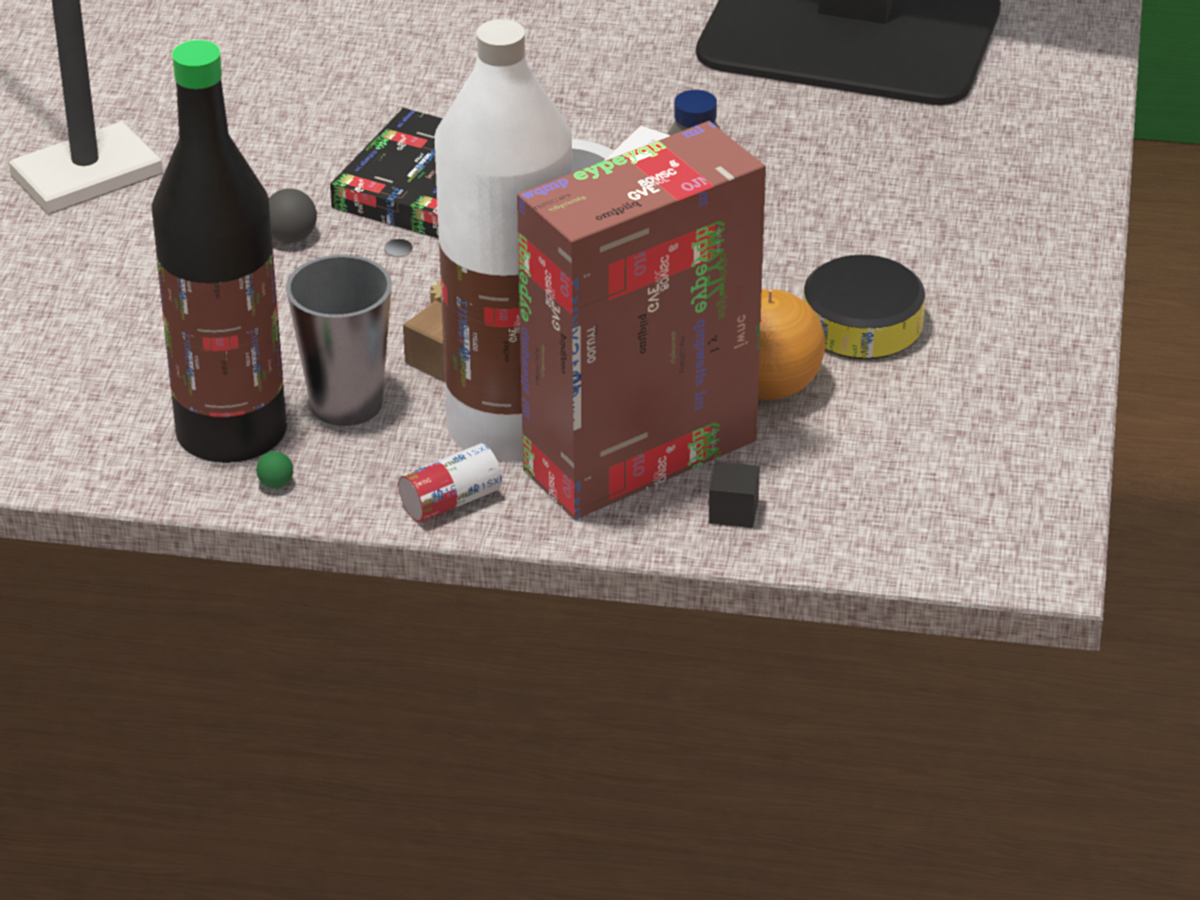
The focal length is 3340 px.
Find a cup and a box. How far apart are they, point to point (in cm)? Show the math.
Cup: pixel (342, 335), depth ≈ 221.8 cm
Box: pixel (640, 317), depth ≈ 213.0 cm
Gap across the image ≈ 19.7 cm
Depth gap = 221.8 - 213.0 = 8.8 cm
Total distance = sqrt(gap across the image^2 + depth gap^2) = sqrt(19.7^2 + 8.8^2) = 21.6 cm
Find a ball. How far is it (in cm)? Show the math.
Location: (291, 215)
Opposite edges: (291, 188), (295, 241)
Size in pixels = sqrt((295 - 291)^2 + (241 - 188)^2) = 53 px
Physical size ≈ 3.8 cm
Distance from the camera = focal length * physical size / size in pixels = 3340 * 3.8 / 53 = 239.5 cm
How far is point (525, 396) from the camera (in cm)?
219.5
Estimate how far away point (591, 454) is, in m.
2.174
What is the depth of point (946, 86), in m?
2.586
